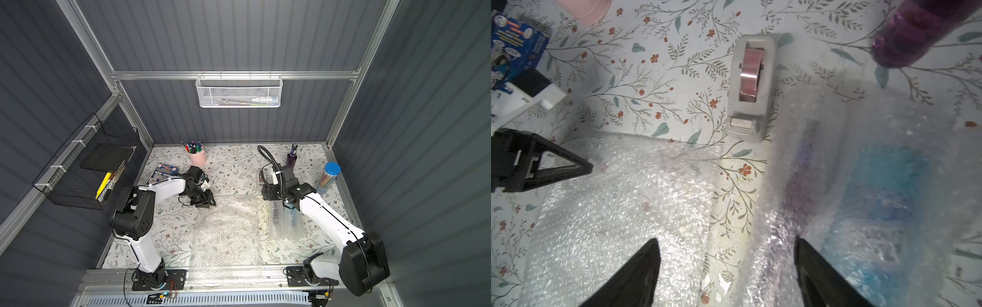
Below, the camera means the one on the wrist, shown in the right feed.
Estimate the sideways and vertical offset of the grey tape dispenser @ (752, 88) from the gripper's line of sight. 26 mm to the right, 59 mm up.
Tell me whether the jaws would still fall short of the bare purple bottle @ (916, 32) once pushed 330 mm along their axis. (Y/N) N.
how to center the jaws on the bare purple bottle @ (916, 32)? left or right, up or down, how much 183 mm to the right, 109 mm up.
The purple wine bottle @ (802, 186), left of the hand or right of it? Right.
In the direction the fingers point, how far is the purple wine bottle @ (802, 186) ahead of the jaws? 65 mm.
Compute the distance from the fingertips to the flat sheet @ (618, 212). 258 mm.
